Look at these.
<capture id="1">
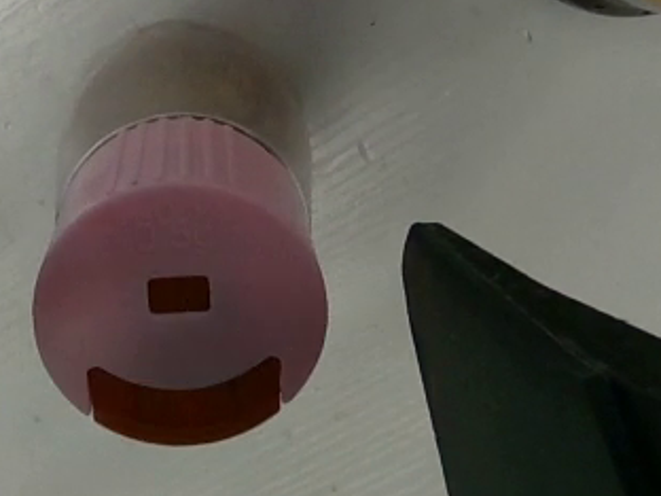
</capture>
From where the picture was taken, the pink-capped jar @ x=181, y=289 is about 12.6 cm away.
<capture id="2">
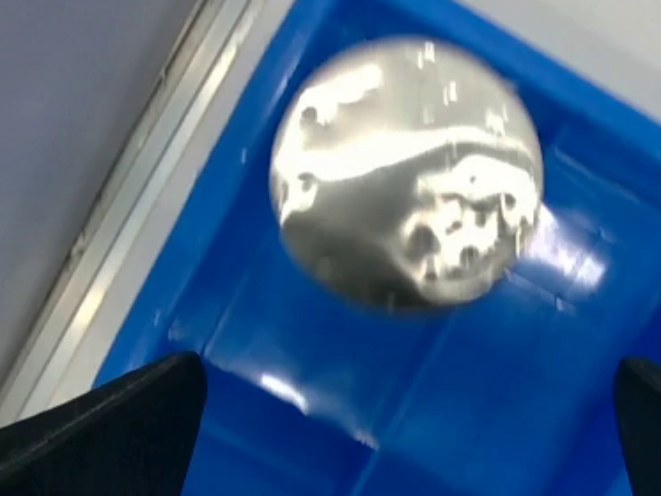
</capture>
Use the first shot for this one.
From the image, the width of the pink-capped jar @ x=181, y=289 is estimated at 3.8 cm.
